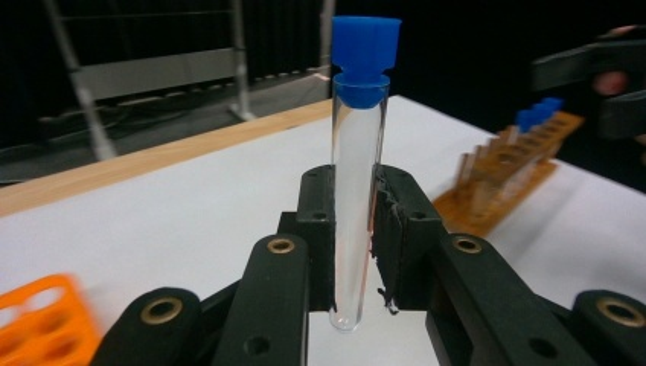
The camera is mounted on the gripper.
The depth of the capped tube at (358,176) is 9 cm.
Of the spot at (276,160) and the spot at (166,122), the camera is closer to the spot at (276,160).
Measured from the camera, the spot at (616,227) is 39 cm away.
